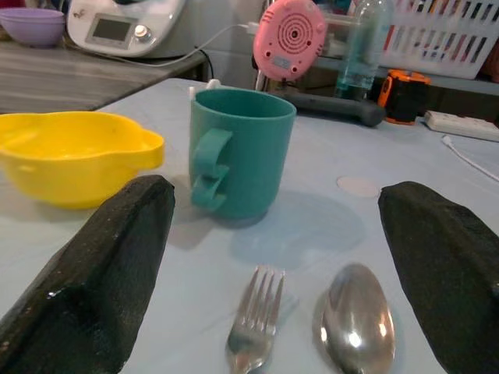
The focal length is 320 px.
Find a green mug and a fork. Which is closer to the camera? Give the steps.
Green mug: at (238, 152), depth ≈ 22.6 cm
Fork: at (253, 328), depth ≈ 17.1 cm
Comparison: 17.1 < 22.6
Closer to the camera: fork
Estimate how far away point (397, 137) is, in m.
0.536
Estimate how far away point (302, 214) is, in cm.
29.6
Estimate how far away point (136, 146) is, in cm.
30.4
